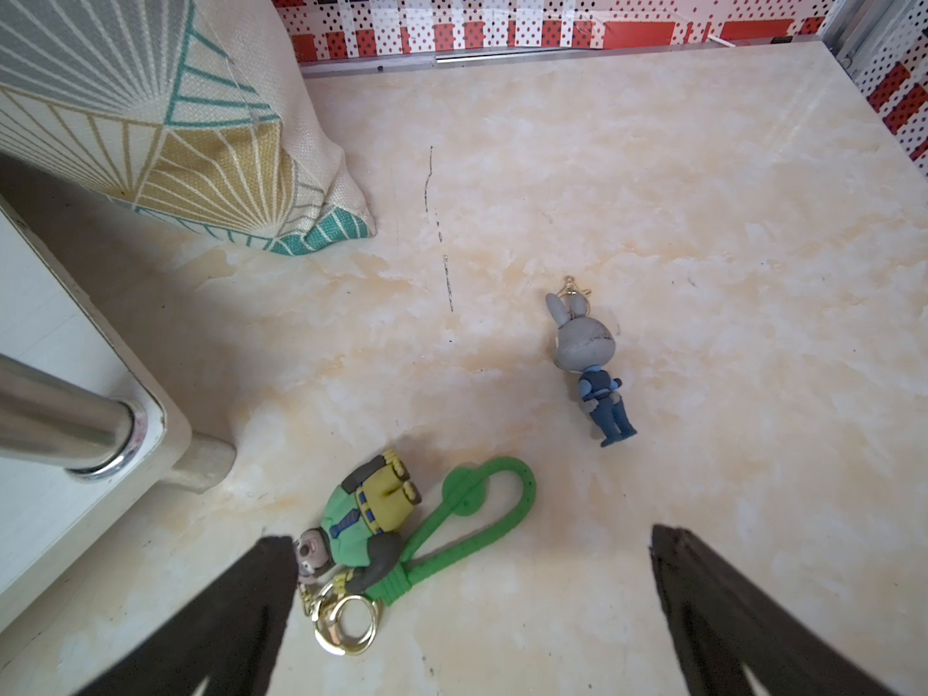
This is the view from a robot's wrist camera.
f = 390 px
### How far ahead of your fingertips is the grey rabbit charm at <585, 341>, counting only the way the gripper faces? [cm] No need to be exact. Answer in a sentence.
Only counting the approach direction, the grey rabbit charm at <585, 341> is forward of the fingertip plane by 13cm.

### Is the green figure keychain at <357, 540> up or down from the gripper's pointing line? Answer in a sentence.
In gripper coordinates, pointing straight at the green figure keychain at <357, 540> requires the gripper to move down.

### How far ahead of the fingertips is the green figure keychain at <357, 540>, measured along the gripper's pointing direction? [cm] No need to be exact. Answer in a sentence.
The remaining forward travel before the fingers are even with the green figure keychain at <357, 540> is 6cm.

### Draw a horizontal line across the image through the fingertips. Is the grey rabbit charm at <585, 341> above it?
Yes.

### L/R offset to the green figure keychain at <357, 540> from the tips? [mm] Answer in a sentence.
With respect to the gripper tips, the lateral displacement of the green figure keychain at <357, 540> is 54mm to the left.

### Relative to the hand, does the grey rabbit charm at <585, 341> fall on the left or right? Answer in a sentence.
To center on the grey rabbit charm at <585, 341>, the arm must translate right.

